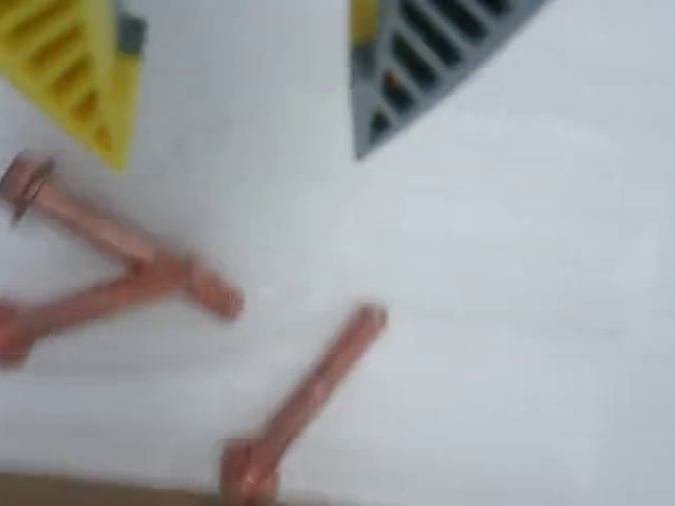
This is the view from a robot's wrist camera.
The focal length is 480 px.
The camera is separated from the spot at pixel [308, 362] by 18 cm.
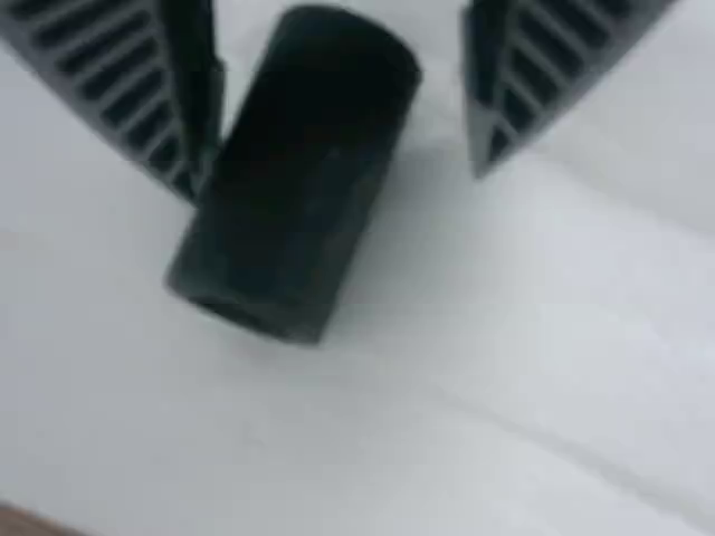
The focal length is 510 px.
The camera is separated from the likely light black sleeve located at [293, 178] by 9 cm.
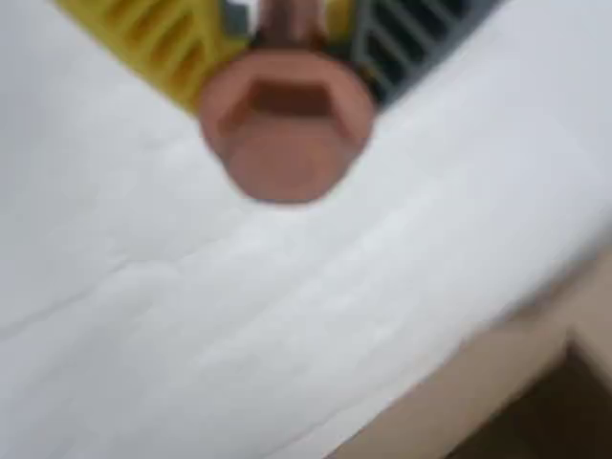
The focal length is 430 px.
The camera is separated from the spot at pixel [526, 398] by 25 cm.
